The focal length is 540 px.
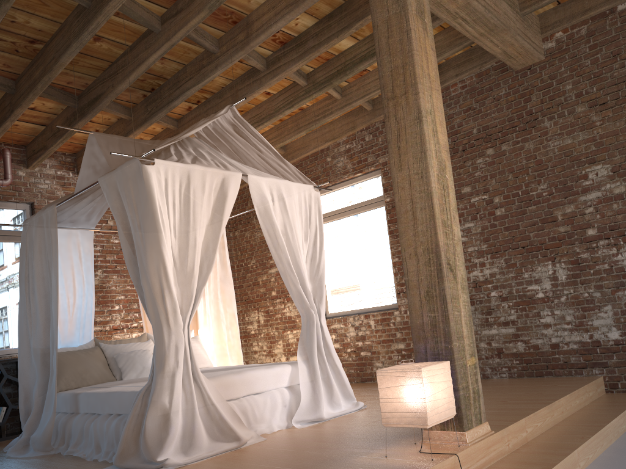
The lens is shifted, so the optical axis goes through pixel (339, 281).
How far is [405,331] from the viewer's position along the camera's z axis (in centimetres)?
656

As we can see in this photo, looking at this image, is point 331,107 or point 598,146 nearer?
point 598,146

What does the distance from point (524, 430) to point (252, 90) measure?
4149 mm

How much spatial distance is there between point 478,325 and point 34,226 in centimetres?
453

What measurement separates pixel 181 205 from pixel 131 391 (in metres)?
1.42

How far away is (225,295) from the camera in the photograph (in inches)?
239

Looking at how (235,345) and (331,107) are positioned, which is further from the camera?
(331,107)

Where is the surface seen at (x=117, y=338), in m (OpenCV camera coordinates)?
(-2.89, 0.75, 7.03)

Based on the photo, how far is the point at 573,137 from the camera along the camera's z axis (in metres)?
5.24

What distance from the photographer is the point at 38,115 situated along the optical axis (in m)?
5.83

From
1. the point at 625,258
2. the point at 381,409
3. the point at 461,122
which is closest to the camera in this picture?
the point at 381,409

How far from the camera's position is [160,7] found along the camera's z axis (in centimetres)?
442

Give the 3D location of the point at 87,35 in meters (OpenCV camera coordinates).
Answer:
(-1.98, -1.92, 4.20)

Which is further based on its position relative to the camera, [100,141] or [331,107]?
[331,107]

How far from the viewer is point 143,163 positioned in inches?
159

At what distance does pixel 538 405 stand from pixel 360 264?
11.4 feet

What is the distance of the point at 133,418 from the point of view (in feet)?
11.9

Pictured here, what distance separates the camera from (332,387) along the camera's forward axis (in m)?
4.71

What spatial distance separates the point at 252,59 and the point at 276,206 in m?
1.62

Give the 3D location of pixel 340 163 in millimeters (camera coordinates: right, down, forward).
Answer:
(-2, -1563, 7187)

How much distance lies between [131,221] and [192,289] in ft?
2.16

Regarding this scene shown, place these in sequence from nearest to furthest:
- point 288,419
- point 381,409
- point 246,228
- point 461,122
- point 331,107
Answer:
point 381,409 → point 288,419 → point 461,122 → point 331,107 → point 246,228

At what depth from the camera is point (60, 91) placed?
5.39 meters
